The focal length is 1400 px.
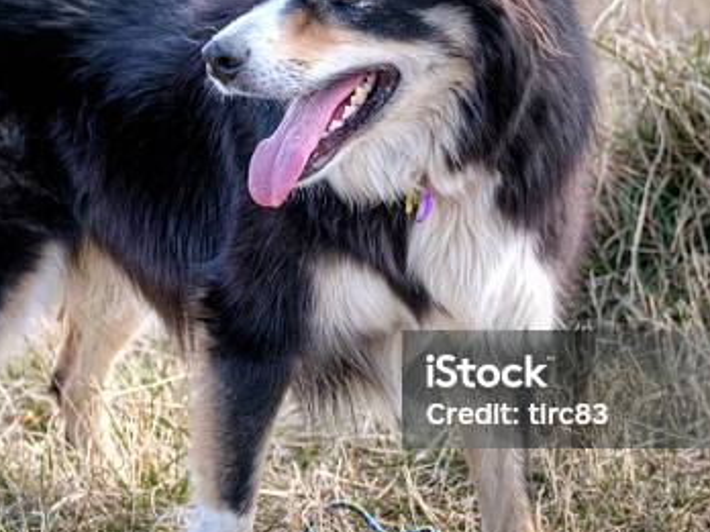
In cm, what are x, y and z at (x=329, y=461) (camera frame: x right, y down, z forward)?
(-7, 55, 397)

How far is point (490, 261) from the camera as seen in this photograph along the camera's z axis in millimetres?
3061

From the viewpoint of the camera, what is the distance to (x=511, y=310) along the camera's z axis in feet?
10.4

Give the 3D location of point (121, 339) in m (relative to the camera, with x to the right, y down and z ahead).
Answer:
(-0.71, 0.22, 4.23)

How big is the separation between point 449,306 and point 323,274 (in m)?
0.30

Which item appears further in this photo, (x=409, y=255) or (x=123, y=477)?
(x=123, y=477)

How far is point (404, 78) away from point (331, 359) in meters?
0.67

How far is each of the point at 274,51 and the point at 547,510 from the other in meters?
1.58

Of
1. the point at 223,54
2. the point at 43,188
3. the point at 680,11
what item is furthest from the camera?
the point at 680,11

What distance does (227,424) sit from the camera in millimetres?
3140

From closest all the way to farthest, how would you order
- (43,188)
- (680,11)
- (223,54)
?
(223,54) < (43,188) < (680,11)

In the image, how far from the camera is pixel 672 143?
4.48m

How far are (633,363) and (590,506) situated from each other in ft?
1.95

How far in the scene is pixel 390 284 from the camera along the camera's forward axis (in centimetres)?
308

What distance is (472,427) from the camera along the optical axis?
3377 mm

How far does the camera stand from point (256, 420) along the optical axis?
3.13 m

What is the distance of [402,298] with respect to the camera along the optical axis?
122 inches

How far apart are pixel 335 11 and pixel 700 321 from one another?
71.4 inches

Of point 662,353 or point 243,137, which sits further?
point 662,353

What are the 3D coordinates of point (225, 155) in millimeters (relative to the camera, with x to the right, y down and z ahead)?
(-306, -260, 3285)

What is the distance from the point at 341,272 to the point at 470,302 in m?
0.29

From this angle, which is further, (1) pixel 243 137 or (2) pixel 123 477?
(2) pixel 123 477

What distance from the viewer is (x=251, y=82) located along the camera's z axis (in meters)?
2.85
